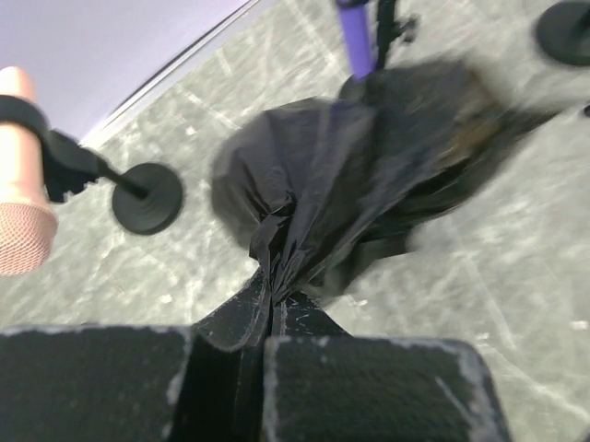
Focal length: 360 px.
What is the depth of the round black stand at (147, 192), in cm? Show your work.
Physical size ≈ 10.9 cm
Opposite edges: (147, 163), (147, 235)
Size in the image = 235 - 163 = 72 px
Distance from the camera = focal length · physical size / size in the image = 360 · 10.9 / 72 = 54.5 cm
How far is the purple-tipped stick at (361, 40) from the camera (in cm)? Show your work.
Physical size ≈ 2.8 cm
Opposite edges: (346, 44), (370, 39)
Size in the image = √((370 - 346)² + (44 - 39)²) = 25 px
Distance from the camera = focal length · physical size / size in the image = 360 · 2.8 / 25 = 40.3 cm
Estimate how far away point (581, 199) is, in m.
0.444
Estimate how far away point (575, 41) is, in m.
0.492
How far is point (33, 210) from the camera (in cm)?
23.5
